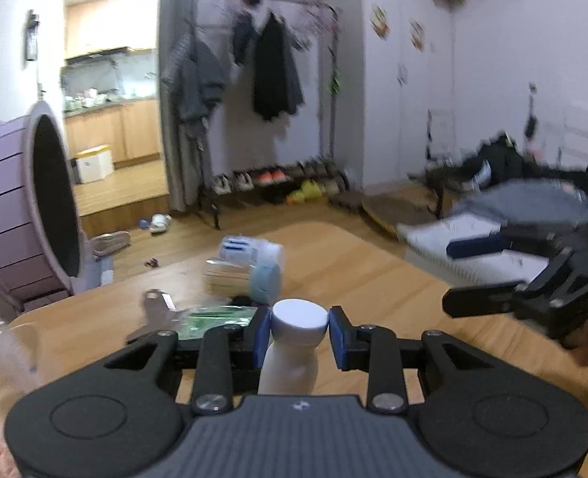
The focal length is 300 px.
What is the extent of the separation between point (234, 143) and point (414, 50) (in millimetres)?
1594

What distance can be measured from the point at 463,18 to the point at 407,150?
1.52 m

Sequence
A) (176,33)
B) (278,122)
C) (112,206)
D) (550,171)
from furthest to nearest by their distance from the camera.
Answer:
(278,122)
(112,206)
(176,33)
(550,171)

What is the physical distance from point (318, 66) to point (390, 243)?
4.976 ft

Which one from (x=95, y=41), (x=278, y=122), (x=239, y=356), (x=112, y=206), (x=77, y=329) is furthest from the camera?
(x=95, y=41)

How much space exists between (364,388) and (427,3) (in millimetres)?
2856

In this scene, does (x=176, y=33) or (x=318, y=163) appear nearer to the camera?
(x=176, y=33)

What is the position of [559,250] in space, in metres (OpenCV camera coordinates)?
(0.192, 0.008, 0.156)

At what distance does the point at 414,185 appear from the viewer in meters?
2.47

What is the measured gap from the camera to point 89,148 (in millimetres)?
2682

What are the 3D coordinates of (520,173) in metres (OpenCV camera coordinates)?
(1.141, -0.338, 1.183)

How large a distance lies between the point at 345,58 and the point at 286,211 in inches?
46.80

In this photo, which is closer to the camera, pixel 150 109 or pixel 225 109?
pixel 225 109

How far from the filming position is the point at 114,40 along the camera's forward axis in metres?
2.46

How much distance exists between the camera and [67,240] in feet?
4.10

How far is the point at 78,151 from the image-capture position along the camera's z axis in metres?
2.62

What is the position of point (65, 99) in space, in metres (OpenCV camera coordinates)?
(-2.526, -1.546, 2.340)

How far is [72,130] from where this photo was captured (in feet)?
8.19

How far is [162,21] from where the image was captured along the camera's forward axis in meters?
1.40

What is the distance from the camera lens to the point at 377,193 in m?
2.25

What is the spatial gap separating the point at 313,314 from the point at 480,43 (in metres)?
2.99

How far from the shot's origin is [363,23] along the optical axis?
162.7 centimetres

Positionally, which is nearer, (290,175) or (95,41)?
(290,175)
